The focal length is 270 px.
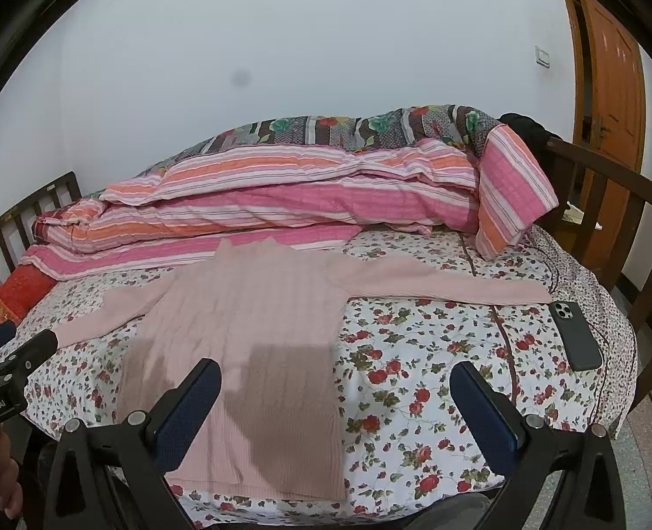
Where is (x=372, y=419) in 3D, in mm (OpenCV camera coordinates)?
(51, 171, 259)

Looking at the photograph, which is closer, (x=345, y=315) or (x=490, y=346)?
(x=490, y=346)

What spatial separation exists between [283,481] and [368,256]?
0.447 m

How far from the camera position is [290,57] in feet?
2.038

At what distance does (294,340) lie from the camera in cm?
35.5

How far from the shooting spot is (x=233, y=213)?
2.036 ft

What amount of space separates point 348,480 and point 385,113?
0.817m

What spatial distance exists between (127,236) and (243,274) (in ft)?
1.552

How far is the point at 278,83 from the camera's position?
0.666m

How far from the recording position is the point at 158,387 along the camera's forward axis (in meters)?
0.292

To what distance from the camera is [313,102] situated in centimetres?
69.1

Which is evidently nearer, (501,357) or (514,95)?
(501,357)

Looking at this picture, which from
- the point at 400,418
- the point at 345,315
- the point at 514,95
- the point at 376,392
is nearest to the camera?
the point at 400,418

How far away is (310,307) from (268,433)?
0.203 metres

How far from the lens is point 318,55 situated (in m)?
0.612

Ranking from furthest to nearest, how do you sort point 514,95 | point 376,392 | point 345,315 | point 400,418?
point 514,95 > point 345,315 > point 376,392 > point 400,418

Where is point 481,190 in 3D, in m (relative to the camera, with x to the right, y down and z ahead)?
(0.355, -0.178, 0.528)

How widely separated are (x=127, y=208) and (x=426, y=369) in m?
0.839

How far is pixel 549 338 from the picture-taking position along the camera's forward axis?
11.73 inches

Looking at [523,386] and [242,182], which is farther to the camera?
[242,182]

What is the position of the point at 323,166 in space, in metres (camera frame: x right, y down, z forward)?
(-0.008, -0.233, 0.608)

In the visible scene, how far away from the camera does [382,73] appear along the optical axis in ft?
2.042

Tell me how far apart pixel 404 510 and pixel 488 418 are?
238 mm
